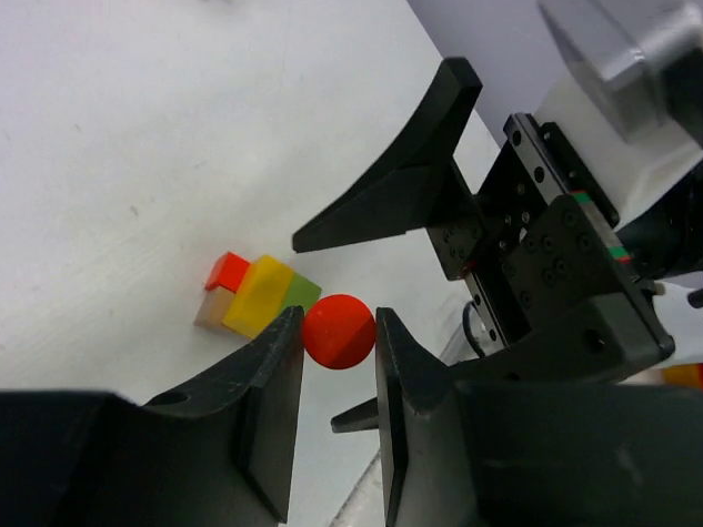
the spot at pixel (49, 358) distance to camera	24.9 cm.
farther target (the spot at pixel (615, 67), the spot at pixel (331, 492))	The spot at pixel (331, 492).
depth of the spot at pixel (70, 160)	28.3 cm.
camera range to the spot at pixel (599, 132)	15.2 cm.
